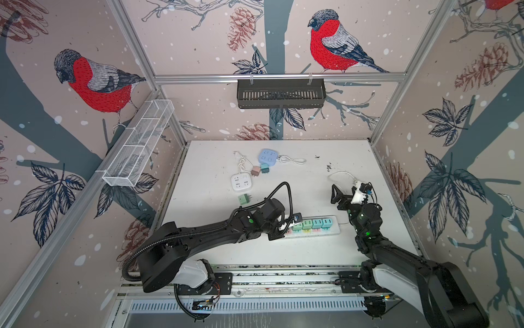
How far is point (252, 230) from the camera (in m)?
0.582
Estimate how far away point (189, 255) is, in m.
0.453
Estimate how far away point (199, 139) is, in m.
1.263
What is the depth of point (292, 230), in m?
0.848
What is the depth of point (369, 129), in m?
1.225
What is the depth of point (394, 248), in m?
0.578
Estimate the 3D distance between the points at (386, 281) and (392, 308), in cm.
20.8
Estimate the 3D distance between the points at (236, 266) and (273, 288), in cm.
17.1
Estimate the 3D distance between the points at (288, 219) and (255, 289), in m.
0.307
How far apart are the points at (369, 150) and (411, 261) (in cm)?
79.2
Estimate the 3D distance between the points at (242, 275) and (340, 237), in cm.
43.9
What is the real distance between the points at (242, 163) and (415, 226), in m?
0.896
